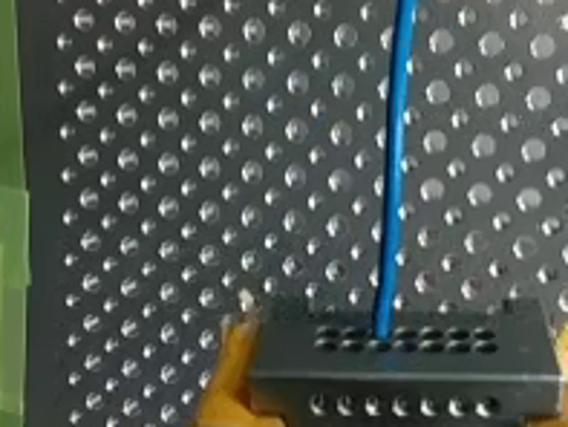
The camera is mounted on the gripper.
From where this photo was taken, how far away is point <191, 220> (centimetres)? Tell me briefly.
Measured from the camera, point <191, 220> is 39.7 cm away.
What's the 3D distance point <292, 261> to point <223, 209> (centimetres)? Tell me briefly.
The Euclidean distance from point <292, 261> to point <223, 209> measures 3.8 cm.
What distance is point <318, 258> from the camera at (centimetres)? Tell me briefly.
In camera coordinates, point <318, 258> has a depth of 37.7 cm.
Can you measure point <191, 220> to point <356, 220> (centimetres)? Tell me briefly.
A string stretched from point <191, 220> to point <356, 220> would measure 7.7 cm.
